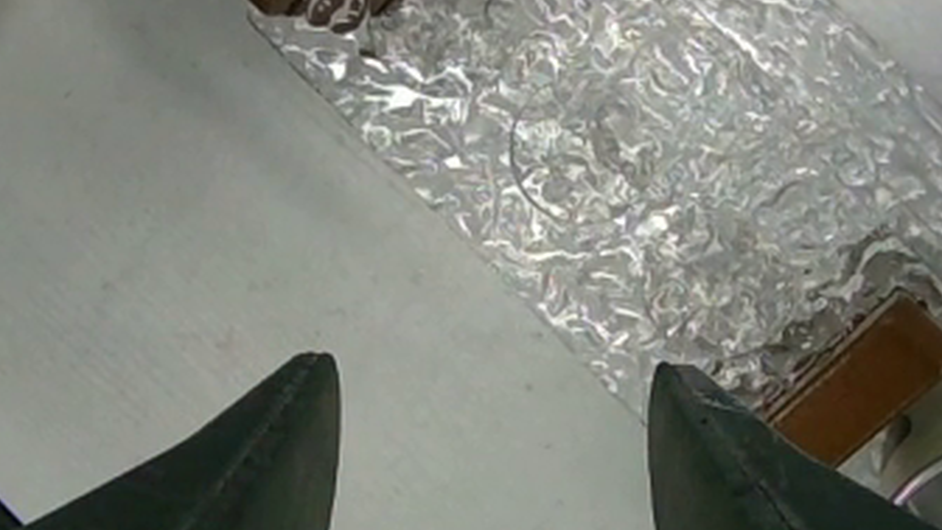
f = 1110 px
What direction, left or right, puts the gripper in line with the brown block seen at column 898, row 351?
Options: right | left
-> right
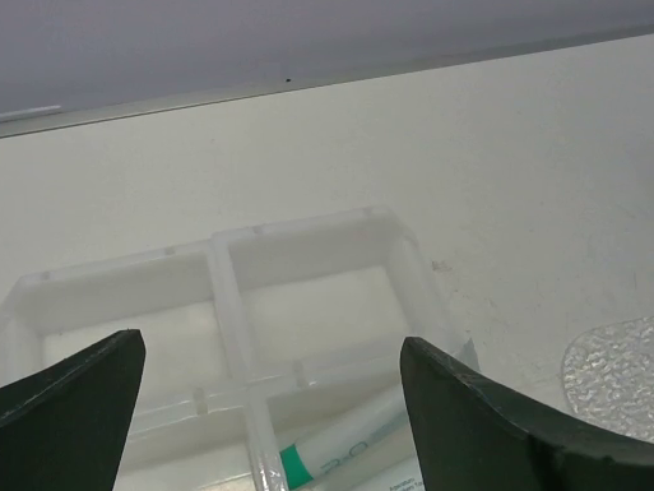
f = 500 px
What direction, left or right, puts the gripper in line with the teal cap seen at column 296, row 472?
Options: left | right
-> right
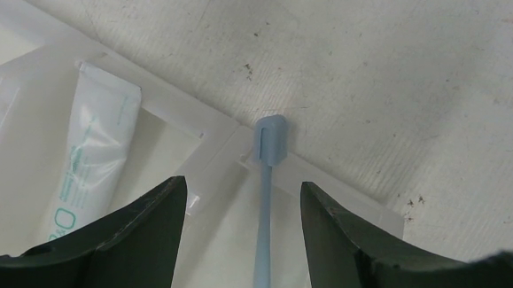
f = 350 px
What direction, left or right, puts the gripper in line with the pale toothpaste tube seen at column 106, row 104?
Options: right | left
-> left
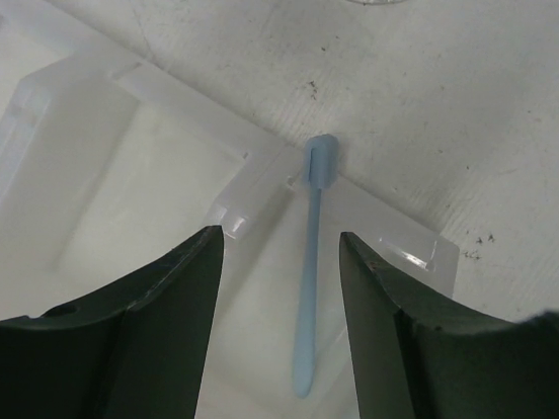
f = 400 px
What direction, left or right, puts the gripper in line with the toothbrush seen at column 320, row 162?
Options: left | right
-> right
